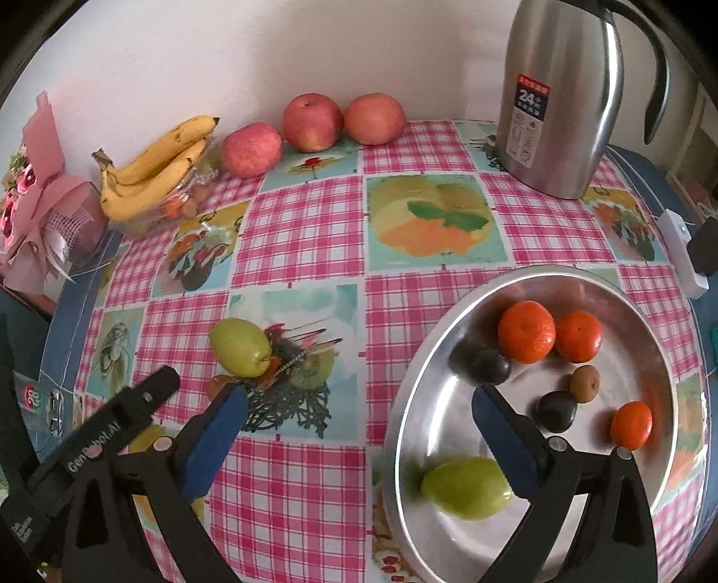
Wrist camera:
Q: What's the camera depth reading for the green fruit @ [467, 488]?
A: about 4.4 inches
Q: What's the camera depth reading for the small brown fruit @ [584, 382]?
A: about 5.1 inches
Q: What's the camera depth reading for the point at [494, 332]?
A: about 6.6 inches
